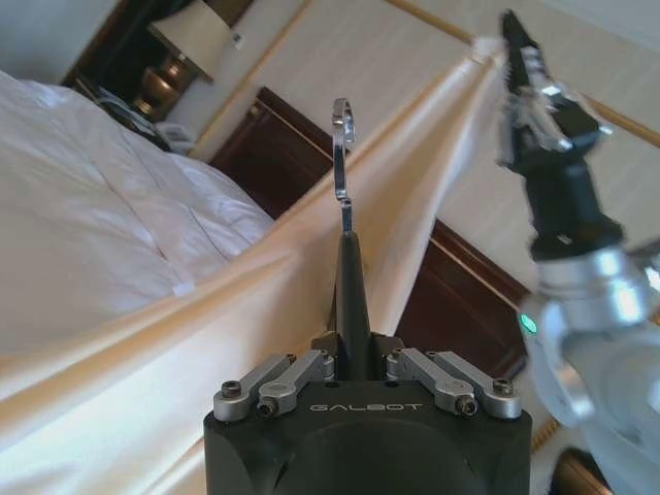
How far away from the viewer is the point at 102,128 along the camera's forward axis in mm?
1339

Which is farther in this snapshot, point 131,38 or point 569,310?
point 131,38

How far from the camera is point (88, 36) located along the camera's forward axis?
3.116 metres

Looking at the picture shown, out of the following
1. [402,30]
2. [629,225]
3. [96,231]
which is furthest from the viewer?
[402,30]

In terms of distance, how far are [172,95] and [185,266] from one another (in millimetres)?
1876

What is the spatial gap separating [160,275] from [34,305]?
1.034ft

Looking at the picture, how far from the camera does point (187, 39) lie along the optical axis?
2236 mm

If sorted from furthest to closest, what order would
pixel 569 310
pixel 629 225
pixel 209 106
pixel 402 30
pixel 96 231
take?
pixel 209 106 > pixel 402 30 > pixel 629 225 > pixel 96 231 > pixel 569 310

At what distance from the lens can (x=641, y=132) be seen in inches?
64.72

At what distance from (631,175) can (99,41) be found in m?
3.595

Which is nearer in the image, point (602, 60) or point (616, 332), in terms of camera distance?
point (616, 332)

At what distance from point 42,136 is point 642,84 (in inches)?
86.38

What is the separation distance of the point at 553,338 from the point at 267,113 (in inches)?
86.77

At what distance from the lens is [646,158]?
162.6 cm

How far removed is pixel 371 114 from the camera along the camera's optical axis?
211.0 centimetres

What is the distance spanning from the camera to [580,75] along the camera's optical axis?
1.788 metres

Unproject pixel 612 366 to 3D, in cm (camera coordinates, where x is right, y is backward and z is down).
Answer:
(21.2, -30.6, 8.6)

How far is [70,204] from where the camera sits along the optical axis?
84.7 cm

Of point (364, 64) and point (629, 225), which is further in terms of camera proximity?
point (364, 64)

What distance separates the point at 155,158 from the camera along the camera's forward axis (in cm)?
150.6

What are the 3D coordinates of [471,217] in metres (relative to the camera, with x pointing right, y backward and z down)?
(0.627, -1.828, -0.162)

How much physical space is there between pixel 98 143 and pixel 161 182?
217mm

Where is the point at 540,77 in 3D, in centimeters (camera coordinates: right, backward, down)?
(15.4, -29.9, -13.0)
